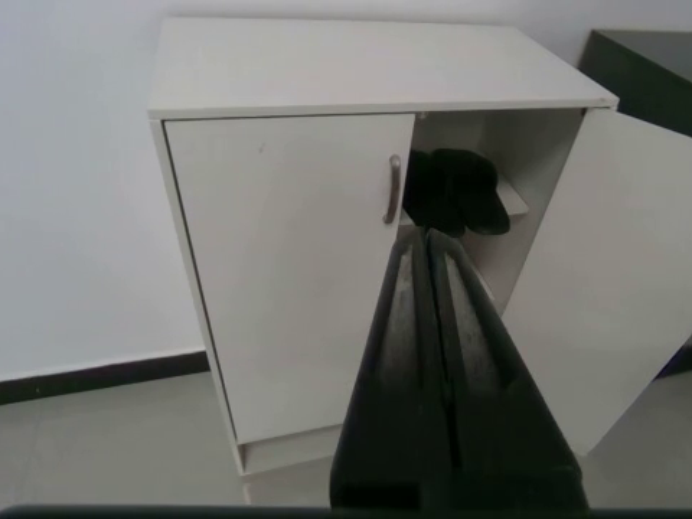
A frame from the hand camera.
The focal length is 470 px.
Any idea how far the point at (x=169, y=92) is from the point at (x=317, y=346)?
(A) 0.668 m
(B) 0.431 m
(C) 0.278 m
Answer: C
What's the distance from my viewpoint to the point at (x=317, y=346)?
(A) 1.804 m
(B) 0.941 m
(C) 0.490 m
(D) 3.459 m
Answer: C
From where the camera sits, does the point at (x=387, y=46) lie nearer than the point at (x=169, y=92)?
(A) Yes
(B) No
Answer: B
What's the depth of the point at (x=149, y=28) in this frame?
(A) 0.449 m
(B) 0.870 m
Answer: A
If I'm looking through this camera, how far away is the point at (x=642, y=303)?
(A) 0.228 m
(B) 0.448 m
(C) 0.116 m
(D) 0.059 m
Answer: B
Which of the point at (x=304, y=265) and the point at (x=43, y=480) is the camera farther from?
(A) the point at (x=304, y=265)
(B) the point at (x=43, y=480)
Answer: B
